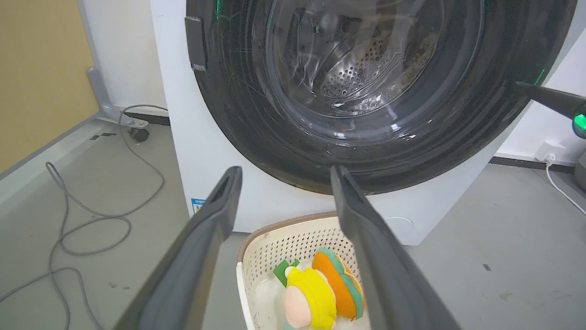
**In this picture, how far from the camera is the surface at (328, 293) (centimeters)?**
44.6

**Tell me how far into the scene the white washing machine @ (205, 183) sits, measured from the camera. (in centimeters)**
48.2

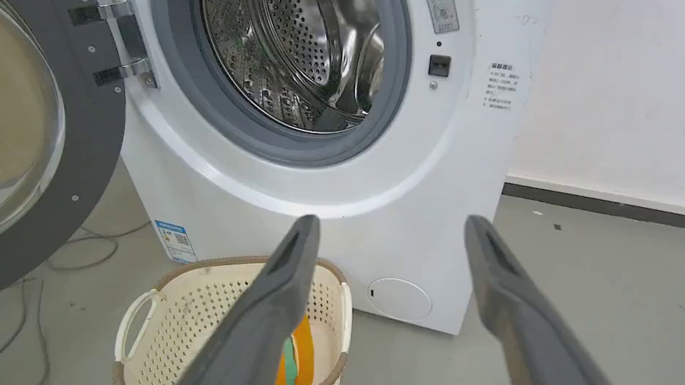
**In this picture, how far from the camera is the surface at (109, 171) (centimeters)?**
54.1

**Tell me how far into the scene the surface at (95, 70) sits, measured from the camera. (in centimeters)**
49.1

